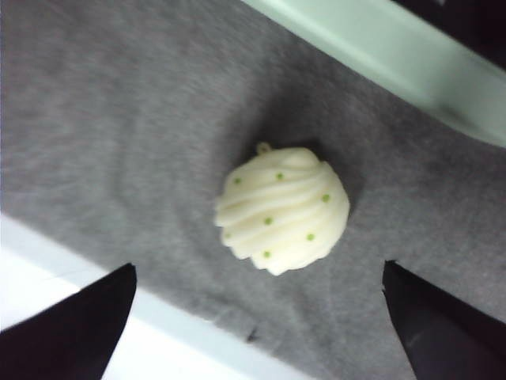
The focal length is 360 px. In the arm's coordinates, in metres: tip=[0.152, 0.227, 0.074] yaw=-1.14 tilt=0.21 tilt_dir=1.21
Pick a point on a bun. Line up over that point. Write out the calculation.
Bun: pixel (281, 209)
Spot straight below the gripper: (270, 247)
Gap right in the image ≈ 0.003 m
Gap up in the image ≈ 0.017 m
Image right, in the arm's axes = (cos(yaw), sin(yaw)) = (cos(-1.14), sin(-1.14)) = (0.418, -0.909)
Image up, in the arm's axes = (-sin(yaw), cos(yaw)) = (0.909, 0.418)
Move = gap right × image right + gap up × image up = 0.003 × (0.418, -0.909) + 0.017 × (0.909, 0.418) = (0.017, 0.004) m
Goal = tip + move = (0.152, 0.227) + (0.017, 0.004) = (0.169, 0.231) m
Length of the move = √(0.017² + 0.004²) = 0.017 m
Lined up before the move (within 0.02 m)? 0.017 < 0.02, so yes
